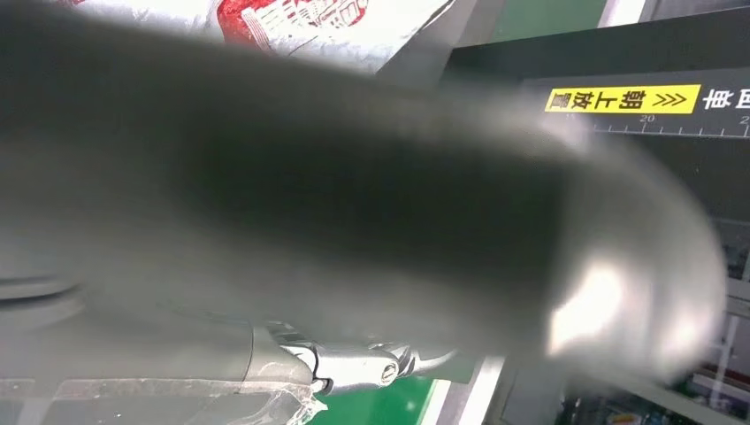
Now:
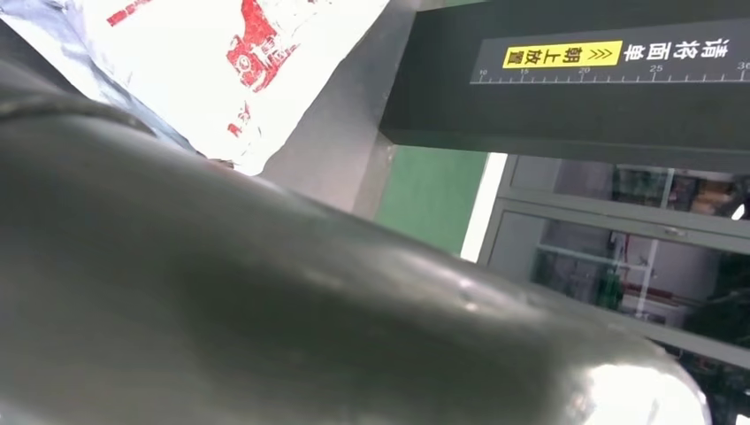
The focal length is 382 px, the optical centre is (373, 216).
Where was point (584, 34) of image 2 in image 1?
[647, 75]
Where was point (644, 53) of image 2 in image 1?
[732, 100]
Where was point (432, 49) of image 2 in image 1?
[466, 87]
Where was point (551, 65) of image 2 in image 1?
[604, 111]
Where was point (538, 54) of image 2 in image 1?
[588, 97]
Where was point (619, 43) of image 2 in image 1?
[696, 88]
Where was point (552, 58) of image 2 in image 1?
[606, 103]
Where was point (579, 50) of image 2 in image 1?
[642, 95]
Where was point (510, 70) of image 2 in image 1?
[553, 114]
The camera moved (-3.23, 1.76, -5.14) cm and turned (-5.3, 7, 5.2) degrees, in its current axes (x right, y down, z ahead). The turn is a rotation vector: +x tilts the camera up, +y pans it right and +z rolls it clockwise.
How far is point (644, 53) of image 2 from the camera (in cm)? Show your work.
In image 1: (732, 100)
Lens distortion: small
Corrected for the turn = (732, 100) rotated by (5.3, -7, -5.2) degrees = (651, 45)
Parallax in y = 45 - 53 = -8 px, too small to triangulate
Estimated depth ≈ 30.7 cm
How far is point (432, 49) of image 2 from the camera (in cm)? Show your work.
In image 1: (466, 87)
Lens distortion: small
Corrected for the turn = (466, 87) rotated by (5.3, -7, -5.2) degrees = (407, 43)
Parallax in x = 407 - 432 = -25 px
Pixels from centre = 407 - 373 = 34 px
Depth = (focal length * move right - pixels from centre * move ahead) / parallax = (382 * (-3.23) - 34 * (-5.14)) / (-25) = (-1233.86 - (-174.76)) / (-25) = -1059.1 / (-25) = 42.4 cm
